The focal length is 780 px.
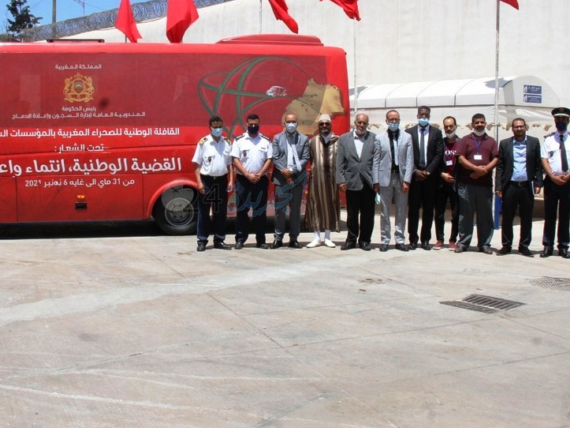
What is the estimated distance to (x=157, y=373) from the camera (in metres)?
5.15

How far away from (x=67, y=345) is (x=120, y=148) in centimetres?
572

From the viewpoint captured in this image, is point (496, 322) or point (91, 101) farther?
point (91, 101)

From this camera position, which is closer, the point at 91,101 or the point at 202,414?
the point at 202,414

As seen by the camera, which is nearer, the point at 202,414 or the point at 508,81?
the point at 202,414

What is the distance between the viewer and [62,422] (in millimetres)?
4283

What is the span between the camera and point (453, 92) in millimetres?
14247

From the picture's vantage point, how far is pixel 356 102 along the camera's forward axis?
1466 centimetres

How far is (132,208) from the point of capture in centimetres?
1124

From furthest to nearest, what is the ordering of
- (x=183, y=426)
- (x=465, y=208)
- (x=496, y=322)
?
(x=465, y=208)
(x=496, y=322)
(x=183, y=426)

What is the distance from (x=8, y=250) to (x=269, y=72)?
180 inches

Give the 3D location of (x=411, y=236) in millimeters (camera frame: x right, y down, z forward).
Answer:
(1700, 301, 10672)

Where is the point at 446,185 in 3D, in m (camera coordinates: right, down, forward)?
(2.17, -0.38, 10.65)

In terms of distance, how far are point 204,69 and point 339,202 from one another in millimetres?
2788

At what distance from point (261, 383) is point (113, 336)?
1.54 m

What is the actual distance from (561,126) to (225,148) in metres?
4.27

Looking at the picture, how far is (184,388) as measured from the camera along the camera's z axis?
4879mm

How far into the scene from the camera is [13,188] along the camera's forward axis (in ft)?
35.4

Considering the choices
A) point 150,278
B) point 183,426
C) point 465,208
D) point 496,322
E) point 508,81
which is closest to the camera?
point 183,426

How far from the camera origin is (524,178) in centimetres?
1003

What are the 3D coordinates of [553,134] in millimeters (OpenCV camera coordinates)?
(3353, -998, 9968)

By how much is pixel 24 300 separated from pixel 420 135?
18.6ft

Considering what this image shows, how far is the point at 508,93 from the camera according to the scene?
13460 mm
